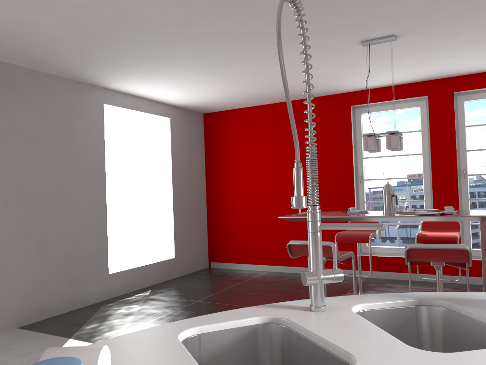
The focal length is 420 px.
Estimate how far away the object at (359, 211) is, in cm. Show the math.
Edges: (348, 211), (368, 211)
Actual size ≈ 20.8 cm
Size in the image = 368 − 348 = 20 px
Depth = focal length × actual size ÷ size in the image = 420 × 20.8 ÷ 20 = 436.8 cm
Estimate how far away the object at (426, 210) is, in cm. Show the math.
Edges: (414, 210), (439, 210)
Actual size ≈ 24.1 cm
Size in the image = 439 − 414 = 25 px
Depth = focal length × actual size ÷ size in the image = 420 × 24.1 ÷ 25 = 404.9 cm
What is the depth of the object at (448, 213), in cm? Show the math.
Edges: (440, 212), (457, 212)
Actual size ≈ 13.6 cm
Size in the image = 457 − 440 = 17 px
Depth = focal length × actual size ÷ size in the image = 420 × 13.6 ÷ 17 = 336.0 cm
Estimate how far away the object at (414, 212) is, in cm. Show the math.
Edges: (398, 211), (427, 211)
Actual size ≈ 25.3 cm
Size in the image = 427 − 398 = 29 px
Depth = focal length × actual size ÷ size in the image = 420 × 25.3 ÷ 29 = 366.4 cm
